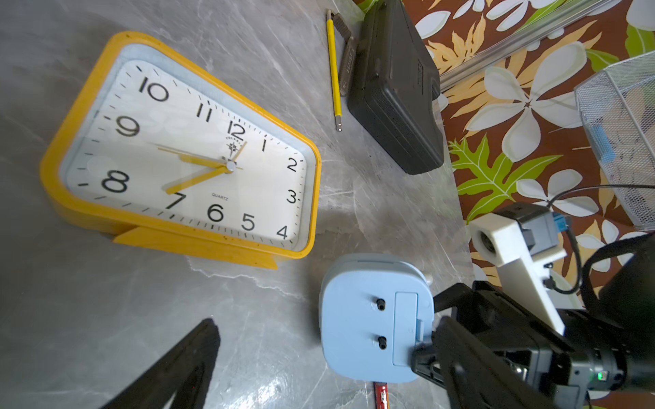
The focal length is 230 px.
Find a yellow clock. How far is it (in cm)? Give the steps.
Pixel: (174, 168)
Endpoints: (151, 248), (238, 94)
Size in the image = √((238 − 151)² + (248 − 94)²) = 177 px
Actual size ≈ 10.6 cm
Distance from the camera = focal length × actual size / size in the image = 230 × 10.6 / 177 = 13.8 cm
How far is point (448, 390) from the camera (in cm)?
8.6
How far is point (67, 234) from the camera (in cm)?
11.9
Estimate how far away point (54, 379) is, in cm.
10.7
